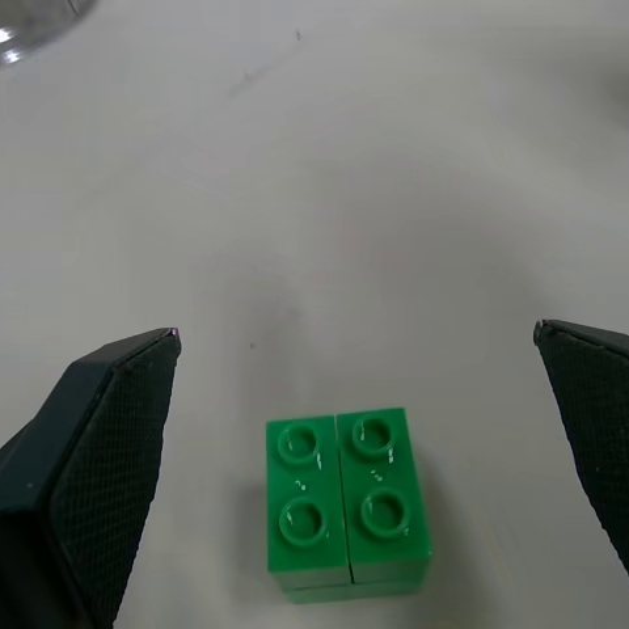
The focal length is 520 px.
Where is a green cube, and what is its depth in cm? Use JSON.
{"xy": [305, 520], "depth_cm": 11.0}
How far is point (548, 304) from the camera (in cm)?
16.5
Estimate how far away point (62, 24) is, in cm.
34.3
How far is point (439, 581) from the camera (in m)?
0.124
